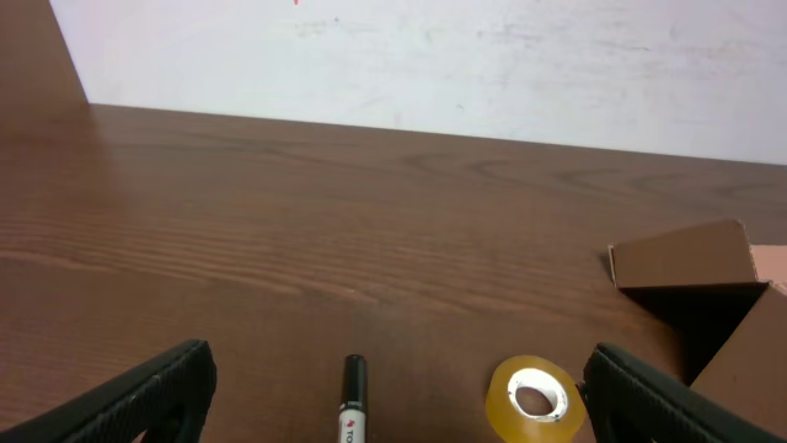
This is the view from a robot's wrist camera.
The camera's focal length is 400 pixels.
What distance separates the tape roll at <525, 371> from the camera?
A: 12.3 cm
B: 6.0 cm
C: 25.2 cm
C
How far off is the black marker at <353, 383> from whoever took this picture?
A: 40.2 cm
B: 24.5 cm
B
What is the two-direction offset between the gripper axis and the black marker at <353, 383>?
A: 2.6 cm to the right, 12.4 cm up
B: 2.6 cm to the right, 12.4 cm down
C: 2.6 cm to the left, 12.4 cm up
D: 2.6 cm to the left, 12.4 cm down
D
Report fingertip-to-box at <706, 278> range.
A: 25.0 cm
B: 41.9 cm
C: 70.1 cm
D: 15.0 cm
A
